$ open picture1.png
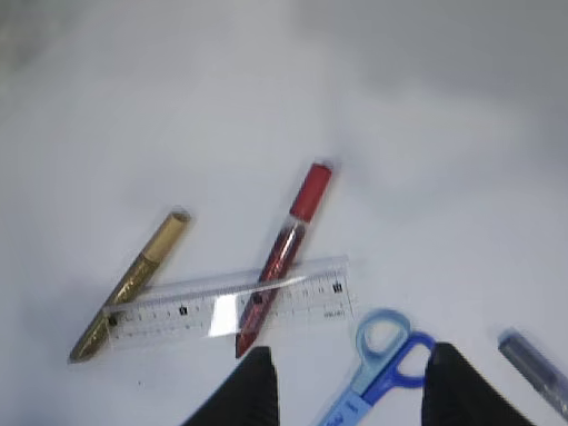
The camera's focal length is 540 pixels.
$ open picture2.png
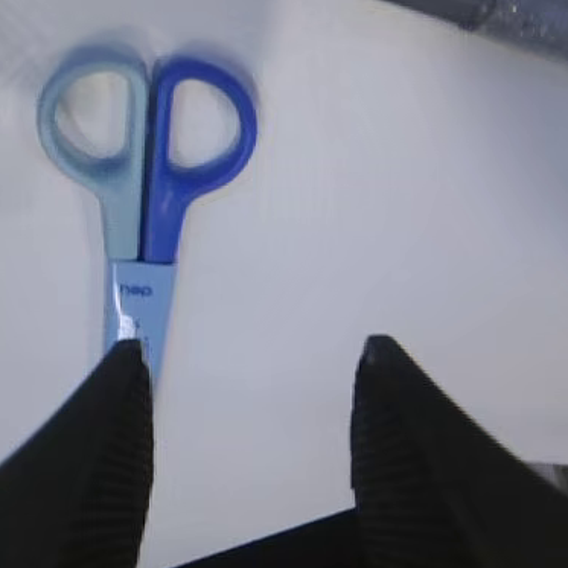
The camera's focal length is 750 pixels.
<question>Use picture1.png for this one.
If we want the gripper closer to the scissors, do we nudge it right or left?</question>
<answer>right</answer>
